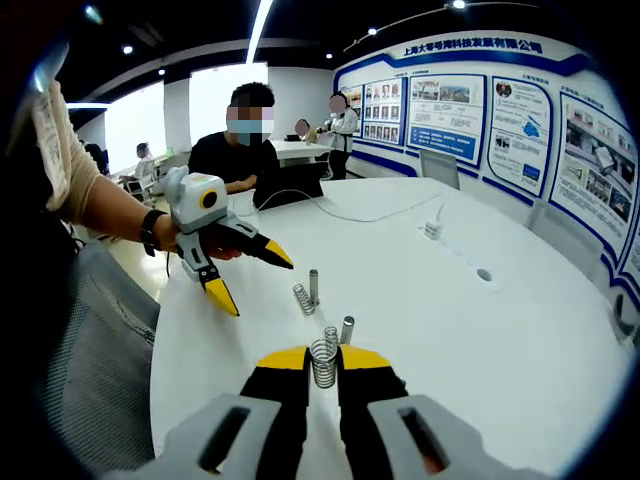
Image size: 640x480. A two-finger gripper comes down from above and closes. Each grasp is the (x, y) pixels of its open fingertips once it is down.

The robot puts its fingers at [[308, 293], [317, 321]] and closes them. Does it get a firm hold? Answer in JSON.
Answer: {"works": false, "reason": "finger_hits_object"}

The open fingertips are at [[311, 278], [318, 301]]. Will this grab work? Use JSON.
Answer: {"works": true}

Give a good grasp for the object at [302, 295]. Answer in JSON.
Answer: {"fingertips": [[303, 280], [320, 301]]}

